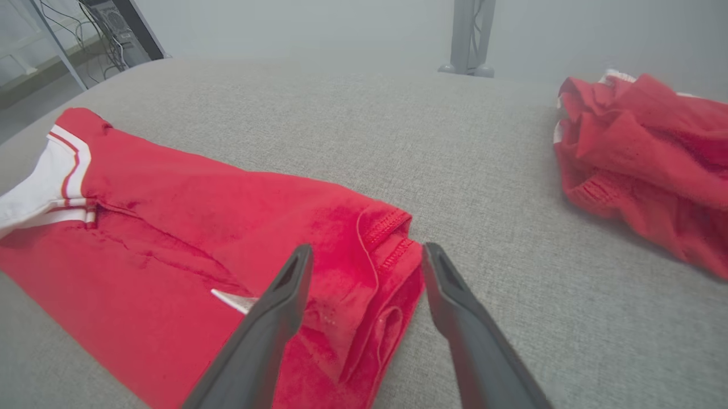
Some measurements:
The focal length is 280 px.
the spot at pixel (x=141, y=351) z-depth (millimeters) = 149
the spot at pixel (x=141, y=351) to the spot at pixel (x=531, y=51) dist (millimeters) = 677
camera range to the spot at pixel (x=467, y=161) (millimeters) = 210
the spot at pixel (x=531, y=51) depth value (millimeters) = 503
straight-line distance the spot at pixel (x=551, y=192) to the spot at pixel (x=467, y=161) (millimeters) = 60
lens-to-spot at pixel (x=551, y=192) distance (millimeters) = 183
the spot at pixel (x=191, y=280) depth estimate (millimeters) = 169
